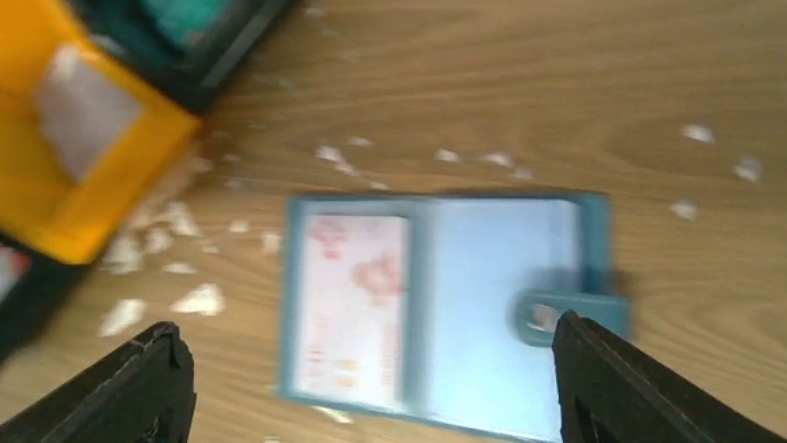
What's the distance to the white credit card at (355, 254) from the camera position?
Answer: 26 cm
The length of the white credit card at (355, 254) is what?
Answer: 9 cm
